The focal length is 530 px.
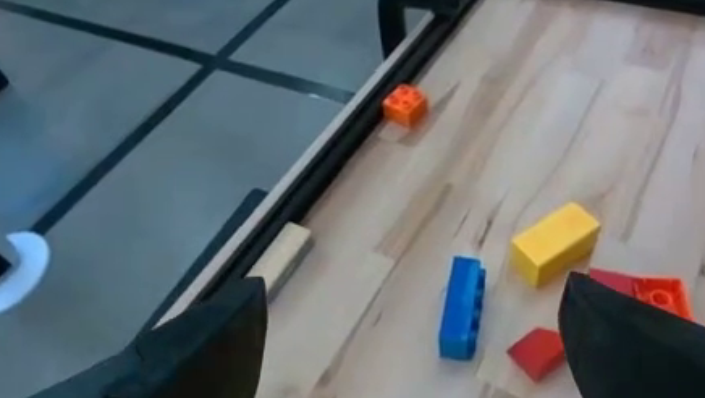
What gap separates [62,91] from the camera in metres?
2.32

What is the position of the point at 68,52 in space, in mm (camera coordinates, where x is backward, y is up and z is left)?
(-2531, 699, 1356)

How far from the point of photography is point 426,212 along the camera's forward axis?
17.56 inches

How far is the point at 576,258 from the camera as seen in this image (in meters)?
0.39

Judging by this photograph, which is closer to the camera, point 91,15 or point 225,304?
point 225,304

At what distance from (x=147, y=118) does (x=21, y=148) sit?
0.53 meters

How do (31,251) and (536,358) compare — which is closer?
(536,358)

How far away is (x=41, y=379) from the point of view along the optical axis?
4.631ft

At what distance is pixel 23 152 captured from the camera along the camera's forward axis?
2.08m

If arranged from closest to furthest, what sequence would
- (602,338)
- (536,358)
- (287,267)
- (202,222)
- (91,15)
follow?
(602,338) < (536,358) < (287,267) < (202,222) < (91,15)

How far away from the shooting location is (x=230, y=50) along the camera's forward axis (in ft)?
7.58

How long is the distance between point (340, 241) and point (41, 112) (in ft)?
7.45

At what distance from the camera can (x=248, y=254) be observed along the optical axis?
1.397ft

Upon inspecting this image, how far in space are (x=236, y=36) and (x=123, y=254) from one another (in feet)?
3.85

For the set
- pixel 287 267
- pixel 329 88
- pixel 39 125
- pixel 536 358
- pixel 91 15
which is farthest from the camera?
pixel 91 15

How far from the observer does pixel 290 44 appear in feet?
7.43

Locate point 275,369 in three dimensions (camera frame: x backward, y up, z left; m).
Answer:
(-0.377, -0.124, 0.055)

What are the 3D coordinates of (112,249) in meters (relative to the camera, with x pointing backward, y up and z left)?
(-1.670, -0.163, 0.763)

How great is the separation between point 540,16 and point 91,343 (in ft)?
4.64

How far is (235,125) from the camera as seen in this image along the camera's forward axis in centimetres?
197.0

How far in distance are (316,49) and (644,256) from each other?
1.97m

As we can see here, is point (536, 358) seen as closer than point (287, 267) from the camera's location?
Yes

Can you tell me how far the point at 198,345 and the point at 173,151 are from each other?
197.3 cm
